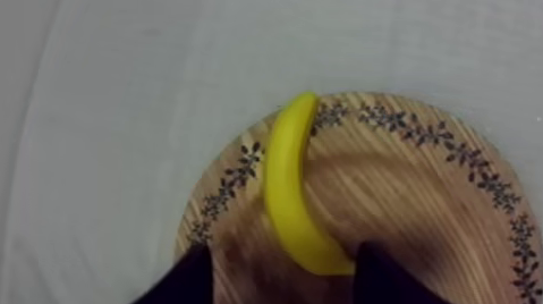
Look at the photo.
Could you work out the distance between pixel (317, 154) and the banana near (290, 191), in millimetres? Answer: 42 mm
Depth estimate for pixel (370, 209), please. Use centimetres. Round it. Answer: 36 cm
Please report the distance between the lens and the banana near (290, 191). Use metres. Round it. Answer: 0.35 m
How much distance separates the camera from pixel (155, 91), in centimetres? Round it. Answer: 43 cm
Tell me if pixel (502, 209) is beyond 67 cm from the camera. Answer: no
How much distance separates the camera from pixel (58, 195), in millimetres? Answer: 466 mm
